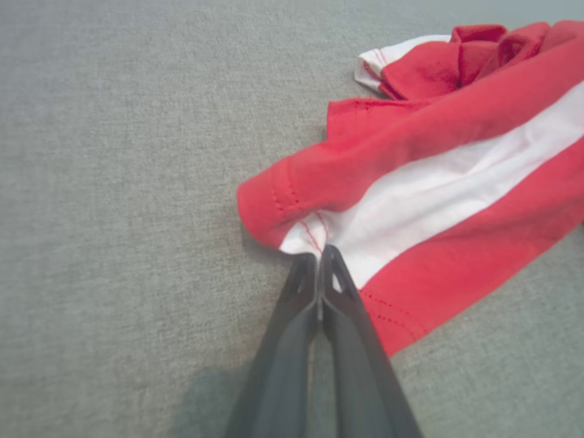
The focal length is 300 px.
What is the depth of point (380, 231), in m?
0.11
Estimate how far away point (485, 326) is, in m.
0.12
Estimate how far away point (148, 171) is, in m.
0.11
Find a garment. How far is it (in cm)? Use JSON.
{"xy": [453, 177], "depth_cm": 11.3}
